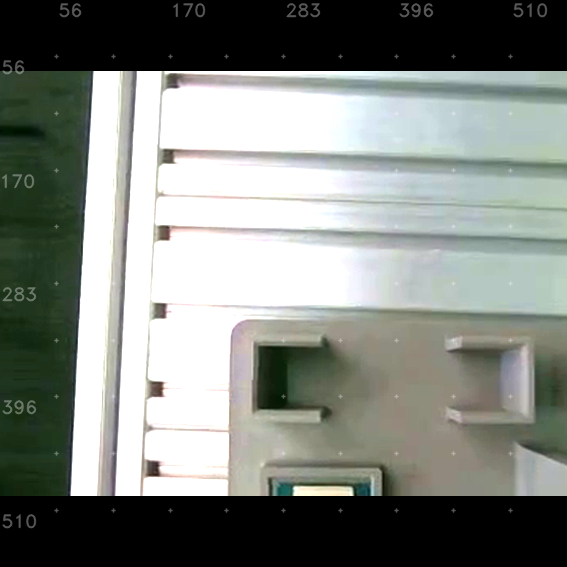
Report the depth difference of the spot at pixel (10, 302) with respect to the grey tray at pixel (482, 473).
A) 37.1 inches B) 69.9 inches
A
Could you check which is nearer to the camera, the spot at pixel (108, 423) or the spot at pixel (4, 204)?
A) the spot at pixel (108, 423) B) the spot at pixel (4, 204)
A
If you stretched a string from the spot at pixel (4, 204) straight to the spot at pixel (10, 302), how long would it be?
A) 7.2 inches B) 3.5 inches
A
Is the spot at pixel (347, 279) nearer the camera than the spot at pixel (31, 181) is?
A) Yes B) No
A
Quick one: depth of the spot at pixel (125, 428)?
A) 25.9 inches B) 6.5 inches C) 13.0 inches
C
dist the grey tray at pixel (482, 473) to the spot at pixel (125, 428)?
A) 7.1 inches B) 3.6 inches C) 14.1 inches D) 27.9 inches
A
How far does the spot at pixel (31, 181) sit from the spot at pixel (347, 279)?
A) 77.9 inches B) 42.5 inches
B
